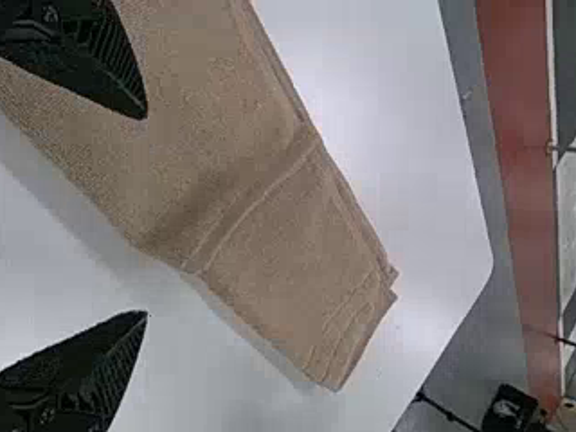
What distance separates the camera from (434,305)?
0.609m

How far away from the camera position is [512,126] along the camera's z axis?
8.298 feet

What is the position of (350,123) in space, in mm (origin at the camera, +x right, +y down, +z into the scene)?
(64, -96, 401)

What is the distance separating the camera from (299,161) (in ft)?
1.165

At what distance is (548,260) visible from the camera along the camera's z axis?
3.579m

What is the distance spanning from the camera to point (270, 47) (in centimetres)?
31.1

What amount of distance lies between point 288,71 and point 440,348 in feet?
1.784

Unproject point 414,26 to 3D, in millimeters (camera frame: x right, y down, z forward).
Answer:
(142, -213, 428)

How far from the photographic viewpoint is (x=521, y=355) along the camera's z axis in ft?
11.925

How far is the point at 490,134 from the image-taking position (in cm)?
236.1

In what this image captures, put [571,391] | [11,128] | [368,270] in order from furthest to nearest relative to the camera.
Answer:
[571,391], [368,270], [11,128]

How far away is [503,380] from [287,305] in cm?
390.1

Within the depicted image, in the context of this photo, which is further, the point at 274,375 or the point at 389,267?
the point at 389,267

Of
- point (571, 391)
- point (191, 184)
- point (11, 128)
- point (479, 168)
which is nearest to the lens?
point (11, 128)

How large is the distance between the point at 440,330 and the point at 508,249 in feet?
8.862

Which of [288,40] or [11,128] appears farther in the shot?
[288,40]

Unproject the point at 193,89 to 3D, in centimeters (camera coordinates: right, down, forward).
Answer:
(-6.6, -9.0, 27.6)

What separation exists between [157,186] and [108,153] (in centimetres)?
3.9

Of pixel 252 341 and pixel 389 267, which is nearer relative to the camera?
pixel 252 341

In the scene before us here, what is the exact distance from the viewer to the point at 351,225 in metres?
0.425

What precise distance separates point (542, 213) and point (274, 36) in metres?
3.645

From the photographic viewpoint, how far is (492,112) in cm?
232.9

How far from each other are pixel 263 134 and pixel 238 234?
86 mm
